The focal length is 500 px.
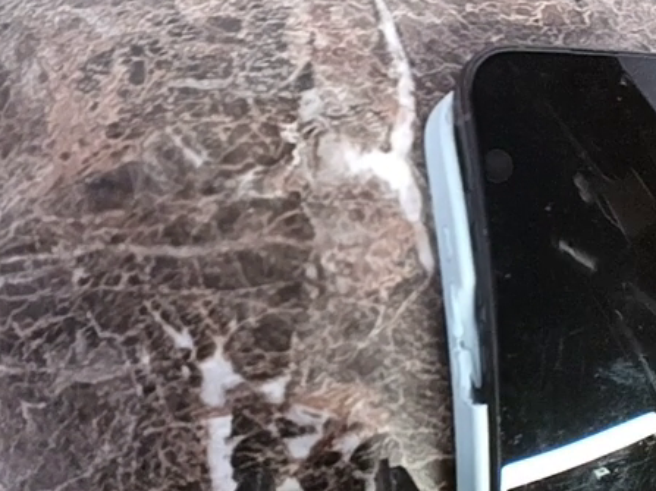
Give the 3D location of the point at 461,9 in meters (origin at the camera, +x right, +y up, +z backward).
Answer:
(0.035, 0.061, -0.118)

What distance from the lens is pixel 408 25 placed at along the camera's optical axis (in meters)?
0.114

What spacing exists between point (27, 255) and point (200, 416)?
0.161 feet

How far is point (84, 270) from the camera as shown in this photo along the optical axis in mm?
94

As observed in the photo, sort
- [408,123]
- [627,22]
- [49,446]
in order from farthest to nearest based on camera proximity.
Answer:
[627,22] → [408,123] → [49,446]

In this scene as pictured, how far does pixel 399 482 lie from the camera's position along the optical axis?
0.086 meters

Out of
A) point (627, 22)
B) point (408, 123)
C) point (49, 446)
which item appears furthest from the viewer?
point (627, 22)

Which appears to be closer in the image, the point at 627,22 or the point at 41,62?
the point at 41,62

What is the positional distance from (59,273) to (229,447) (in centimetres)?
5.0

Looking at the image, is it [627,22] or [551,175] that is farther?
[627,22]

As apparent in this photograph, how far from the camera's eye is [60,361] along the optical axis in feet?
0.300

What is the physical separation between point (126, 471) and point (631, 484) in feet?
0.386

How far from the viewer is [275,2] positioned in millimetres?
108

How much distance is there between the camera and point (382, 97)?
11.1 centimetres

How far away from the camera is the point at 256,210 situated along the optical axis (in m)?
0.103

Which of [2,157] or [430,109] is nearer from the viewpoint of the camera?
[2,157]

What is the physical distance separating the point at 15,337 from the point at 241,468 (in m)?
0.055

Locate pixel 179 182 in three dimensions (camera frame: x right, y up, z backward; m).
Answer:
(-0.030, 0.013, -0.100)

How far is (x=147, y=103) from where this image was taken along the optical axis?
10.0 cm

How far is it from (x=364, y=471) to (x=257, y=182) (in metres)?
0.066

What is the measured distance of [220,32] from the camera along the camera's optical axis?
10.5 cm

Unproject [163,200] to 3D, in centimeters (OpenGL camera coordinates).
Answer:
(-3.4, 0.9, -9.9)
